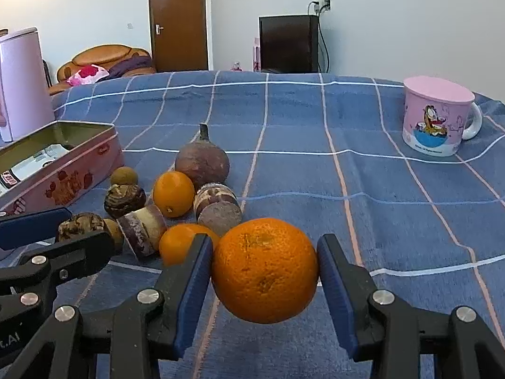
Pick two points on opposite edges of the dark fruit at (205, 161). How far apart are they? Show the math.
Real size ~ 4.6 cm
Edges: (187, 143), (224, 180)
Size in pixels = sqrt((224 - 187)**2 + (180 - 143)**2) = 52 px
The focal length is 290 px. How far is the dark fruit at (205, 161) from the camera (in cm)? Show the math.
Distance = focal length * real size / size in pixels = 290 * 4.6 / 52 = 25.7 cm
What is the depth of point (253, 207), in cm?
23.9
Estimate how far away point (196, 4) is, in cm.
386.9
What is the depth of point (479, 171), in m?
0.276
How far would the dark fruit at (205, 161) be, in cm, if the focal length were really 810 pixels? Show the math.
Distance = focal length * real size / size in pixels = 810 * 4.6 / 52 = 71.7 cm
